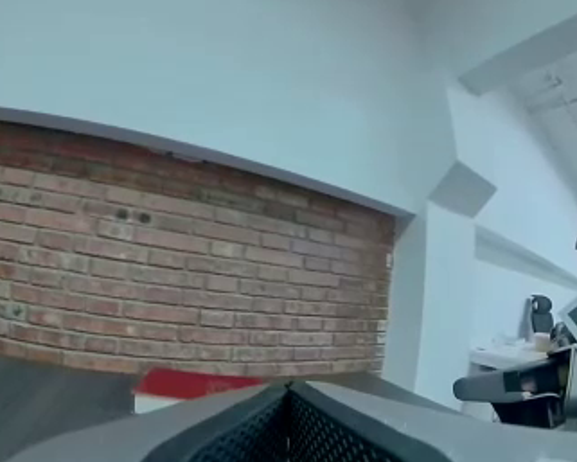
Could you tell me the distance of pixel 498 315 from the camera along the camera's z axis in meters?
1.757

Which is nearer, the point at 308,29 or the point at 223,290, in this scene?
the point at 223,290

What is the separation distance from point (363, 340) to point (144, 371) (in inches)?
35.72

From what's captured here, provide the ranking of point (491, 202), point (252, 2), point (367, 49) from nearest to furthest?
point (252, 2)
point (367, 49)
point (491, 202)

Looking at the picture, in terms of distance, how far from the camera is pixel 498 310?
1.761m

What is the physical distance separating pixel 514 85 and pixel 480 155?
217.6 cm

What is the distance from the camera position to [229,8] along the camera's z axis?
924 millimetres

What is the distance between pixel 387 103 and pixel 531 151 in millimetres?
2330

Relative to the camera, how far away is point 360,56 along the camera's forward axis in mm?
1186

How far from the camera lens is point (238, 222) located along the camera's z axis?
983 mm

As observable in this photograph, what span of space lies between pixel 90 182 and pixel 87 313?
1.397 ft

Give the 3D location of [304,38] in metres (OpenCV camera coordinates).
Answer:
(0.069, -0.846, 1.057)

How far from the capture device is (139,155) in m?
0.858

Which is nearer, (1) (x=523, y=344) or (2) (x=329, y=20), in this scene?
(2) (x=329, y=20)

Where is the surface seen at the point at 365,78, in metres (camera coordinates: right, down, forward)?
(0.363, -0.728, 1.173)

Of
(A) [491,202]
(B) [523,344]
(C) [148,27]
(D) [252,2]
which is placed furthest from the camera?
(B) [523,344]

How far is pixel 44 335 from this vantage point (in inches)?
25.65

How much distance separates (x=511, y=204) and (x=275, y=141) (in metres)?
1.980

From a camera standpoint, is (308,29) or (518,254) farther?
(518,254)

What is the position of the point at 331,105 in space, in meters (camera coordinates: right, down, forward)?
(0.176, -0.520, 1.060)

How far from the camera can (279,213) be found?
3.471ft

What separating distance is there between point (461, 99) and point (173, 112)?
1317 mm

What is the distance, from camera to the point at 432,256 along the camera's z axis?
1134mm
